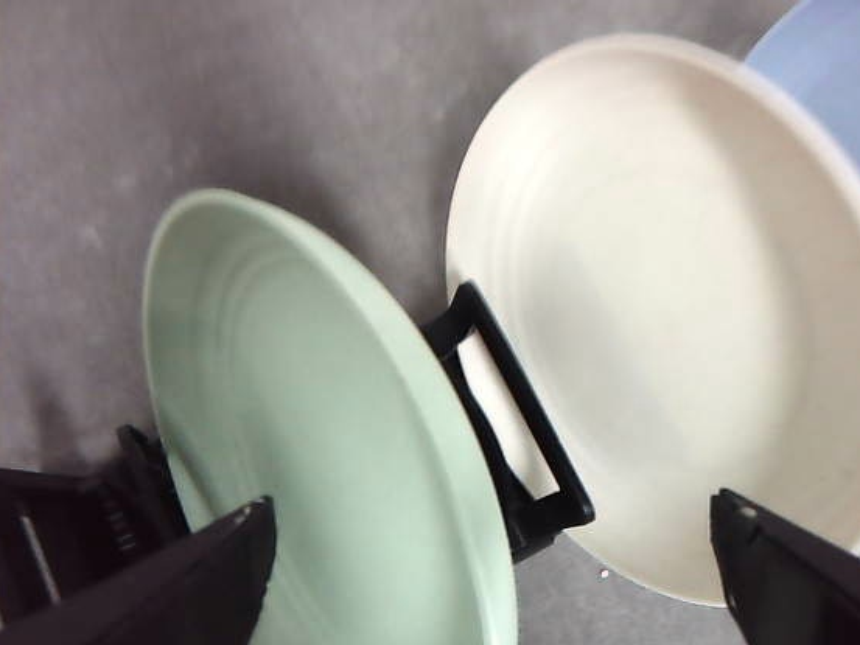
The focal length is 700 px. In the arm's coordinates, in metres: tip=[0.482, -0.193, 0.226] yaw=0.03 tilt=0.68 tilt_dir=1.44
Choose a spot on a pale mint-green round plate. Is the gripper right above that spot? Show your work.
Pale mint-green round plate: at (302, 392)
Spot straight below the gripper: (479, 530)
Error right in the image: about -0.052 m
Error up in the image: about 0.054 m
Image right, in the arm's axes = (cos(yaw), sin(yaw)) = (cos(0.03), sin(0.03)) = (1.000, 0.030)
Image up, in the arm's axes = (-sin(yaw), cos(yaw)) = (-0.030, 1.000)
Move = error right * image right + error up * image up = -0.052 * (1.000, 0.030) + 0.054 * (-0.030, 1.000) = (-0.054, 0.052) m
New position = tip + move = (0.482, -0.193) + (-0.054, 0.052) = (0.428, -0.141) m
Distance to move = sqrt((-0.054)^2 + 0.052^2) = 0.075 m
Lined up (within 0.02 m)? 0.075 >= 0.02, so no
